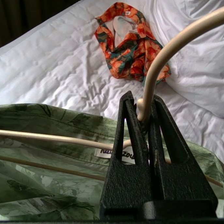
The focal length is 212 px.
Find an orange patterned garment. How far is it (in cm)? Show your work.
Location: (130, 43)
Edge pixels: (104, 56), (150, 29)
Size in pixels = √((150 - 104)² + (56 - 29)²) = 53 px
Physical size ≈ 22.5 cm
Depth = focal length × physical size / size in pixels = 212 × 22.5 / 53 = 90.0 cm
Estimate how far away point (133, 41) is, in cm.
82.0
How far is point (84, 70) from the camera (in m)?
0.829
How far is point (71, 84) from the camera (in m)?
0.781
